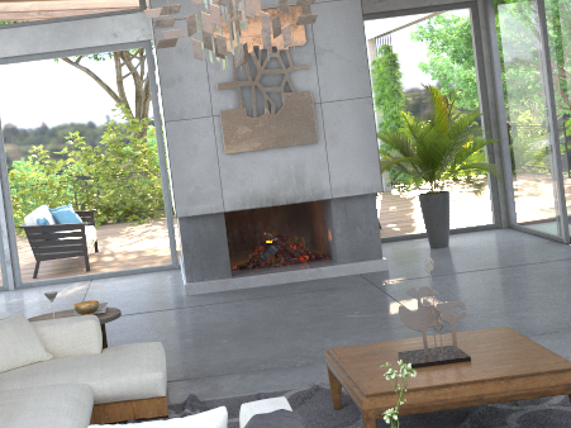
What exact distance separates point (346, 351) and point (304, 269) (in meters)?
4.98

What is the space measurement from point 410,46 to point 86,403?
26.9 ft

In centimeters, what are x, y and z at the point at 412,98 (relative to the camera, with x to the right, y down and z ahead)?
(147, -136, 1328)

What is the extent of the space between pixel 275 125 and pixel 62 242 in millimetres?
3414

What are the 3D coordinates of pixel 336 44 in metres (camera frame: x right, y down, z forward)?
(0.49, -1.65, 10.97)

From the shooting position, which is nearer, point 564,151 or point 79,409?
point 79,409

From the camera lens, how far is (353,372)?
567cm

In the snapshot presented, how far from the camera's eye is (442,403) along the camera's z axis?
526cm

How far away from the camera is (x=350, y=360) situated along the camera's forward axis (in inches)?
234

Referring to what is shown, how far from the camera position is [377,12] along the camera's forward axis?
13.1m

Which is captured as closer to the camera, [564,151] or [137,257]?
[564,151]

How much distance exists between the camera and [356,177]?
1109 centimetres

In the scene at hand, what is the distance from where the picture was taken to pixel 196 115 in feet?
35.6

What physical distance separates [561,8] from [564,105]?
0.97 meters

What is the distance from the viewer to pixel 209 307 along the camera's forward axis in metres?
10.2

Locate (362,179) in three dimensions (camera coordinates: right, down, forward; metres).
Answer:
(0.75, -0.34, 11.10)

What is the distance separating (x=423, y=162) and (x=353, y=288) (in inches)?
97.7

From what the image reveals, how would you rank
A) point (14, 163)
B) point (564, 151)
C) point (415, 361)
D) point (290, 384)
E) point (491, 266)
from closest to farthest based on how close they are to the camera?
point (415, 361) → point (290, 384) → point (491, 266) → point (564, 151) → point (14, 163)

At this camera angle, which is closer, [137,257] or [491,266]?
[491,266]

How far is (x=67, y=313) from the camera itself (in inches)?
312

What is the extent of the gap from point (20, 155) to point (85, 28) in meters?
1.65

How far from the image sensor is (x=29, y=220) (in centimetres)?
1286

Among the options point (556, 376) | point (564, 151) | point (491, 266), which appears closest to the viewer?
point (556, 376)
